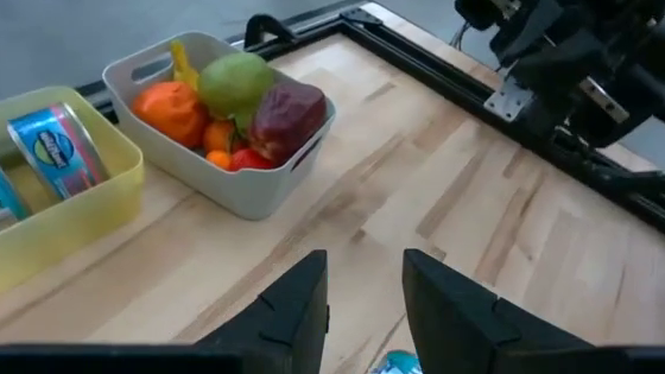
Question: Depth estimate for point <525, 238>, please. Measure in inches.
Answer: 18 inches

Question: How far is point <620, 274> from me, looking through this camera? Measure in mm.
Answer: 452 millimeters

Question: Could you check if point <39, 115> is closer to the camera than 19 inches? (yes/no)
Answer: yes

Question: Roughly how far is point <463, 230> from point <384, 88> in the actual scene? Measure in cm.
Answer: 27 centimeters

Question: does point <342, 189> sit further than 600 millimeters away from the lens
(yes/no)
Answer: no

